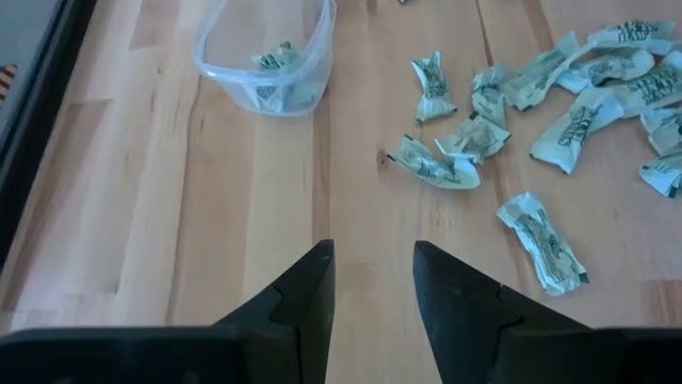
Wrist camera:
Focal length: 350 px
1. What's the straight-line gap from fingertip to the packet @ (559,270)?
5 inches
